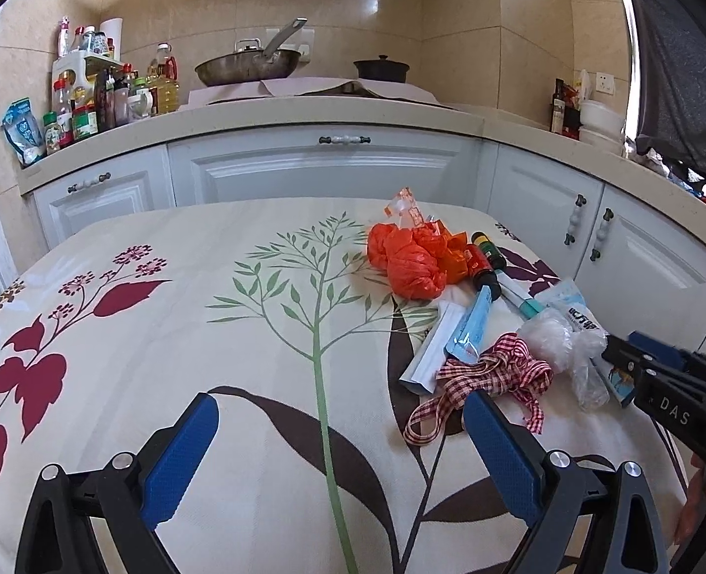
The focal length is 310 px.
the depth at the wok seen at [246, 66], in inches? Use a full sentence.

The distance between the lens and the wok seen at [246, 66] is 24 in.

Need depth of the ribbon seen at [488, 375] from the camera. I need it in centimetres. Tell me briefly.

The depth of the ribbon seen at [488, 375] is 15 cm.

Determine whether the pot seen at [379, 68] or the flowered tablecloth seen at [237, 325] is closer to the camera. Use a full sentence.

Between the flowered tablecloth seen at [237, 325] and the pot seen at [379, 68], the nearer to the camera turns out to be the flowered tablecloth.

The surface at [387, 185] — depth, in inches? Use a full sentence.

The distance between the lens and the surface at [387, 185] is 29 in.

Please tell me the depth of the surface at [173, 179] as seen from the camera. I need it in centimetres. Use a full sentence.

The surface at [173, 179] has a depth from the camera of 56 cm.

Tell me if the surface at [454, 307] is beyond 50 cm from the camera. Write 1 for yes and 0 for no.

0

